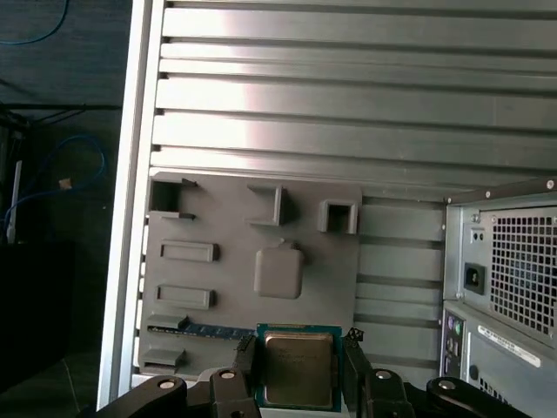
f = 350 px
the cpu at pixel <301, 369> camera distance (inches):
5.7
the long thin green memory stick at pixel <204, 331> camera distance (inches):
13.3
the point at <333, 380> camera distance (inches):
5.7
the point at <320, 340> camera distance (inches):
5.7
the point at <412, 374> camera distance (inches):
13.4
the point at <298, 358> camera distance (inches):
5.7
